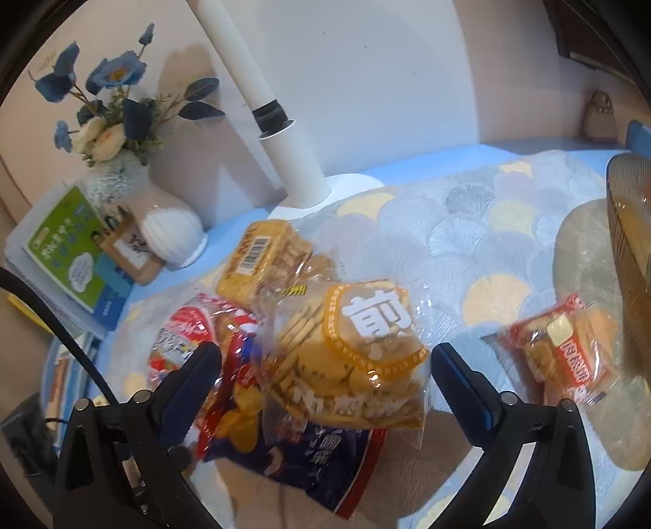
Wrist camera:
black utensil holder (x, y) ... not in this picture
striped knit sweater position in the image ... not found
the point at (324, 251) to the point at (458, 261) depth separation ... 4 cm
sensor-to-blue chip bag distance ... 10 cm
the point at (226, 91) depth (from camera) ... 24 cm
